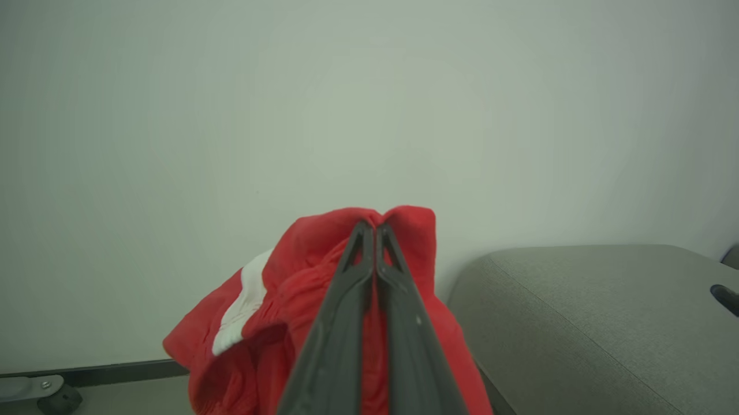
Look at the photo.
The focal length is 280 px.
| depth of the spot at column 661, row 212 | 1.052 m. |
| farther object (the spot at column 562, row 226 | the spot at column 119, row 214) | The spot at column 562, row 226. |
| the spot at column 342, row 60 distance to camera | 0.455 m. |
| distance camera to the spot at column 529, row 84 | 0.598 m. |
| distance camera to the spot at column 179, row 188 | 0.444 m. |
